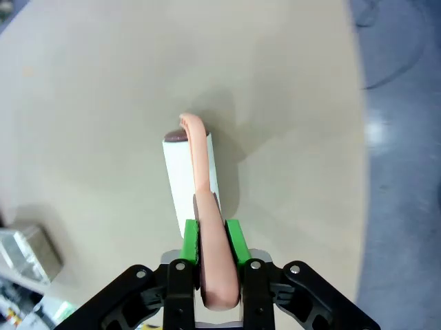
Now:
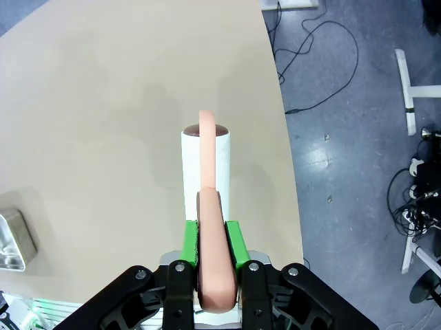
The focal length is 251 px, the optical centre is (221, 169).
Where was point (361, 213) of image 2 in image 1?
[413, 205]
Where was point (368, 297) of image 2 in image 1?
[407, 291]
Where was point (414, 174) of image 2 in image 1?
out of view
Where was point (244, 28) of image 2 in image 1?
[310, 11]
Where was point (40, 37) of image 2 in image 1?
[34, 34]
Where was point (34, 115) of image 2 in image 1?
[39, 128]
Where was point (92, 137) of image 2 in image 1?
[106, 161]
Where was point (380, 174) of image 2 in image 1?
[436, 166]
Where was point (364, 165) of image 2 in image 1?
[422, 154]
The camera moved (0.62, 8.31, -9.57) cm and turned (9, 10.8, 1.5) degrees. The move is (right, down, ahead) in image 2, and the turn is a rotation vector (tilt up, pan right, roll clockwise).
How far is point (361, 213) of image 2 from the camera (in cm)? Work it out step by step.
In image 1: (413, 205)
Lens distortion: too large to triangulate
Depth by eye: about 119.9 cm
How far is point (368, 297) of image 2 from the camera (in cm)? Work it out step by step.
In image 1: (407, 291)
Lens distortion: too large to triangulate
Depth by eye: about 132.9 cm
